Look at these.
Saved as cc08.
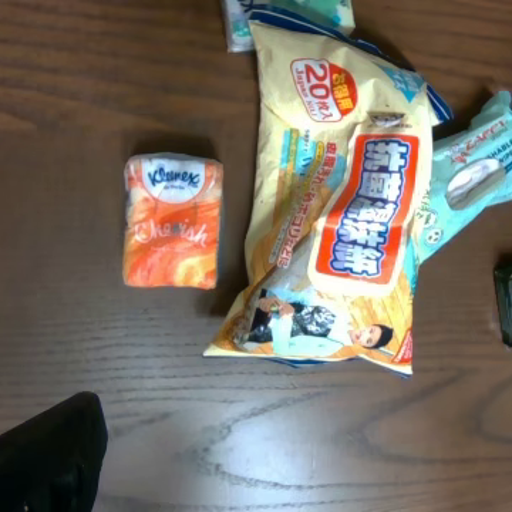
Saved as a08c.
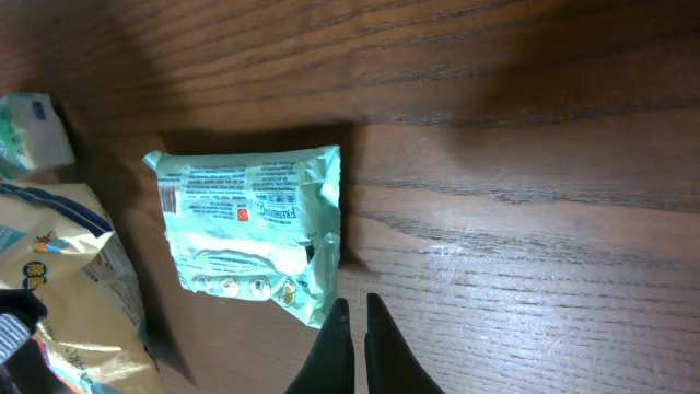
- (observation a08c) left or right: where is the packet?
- left
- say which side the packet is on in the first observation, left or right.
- left
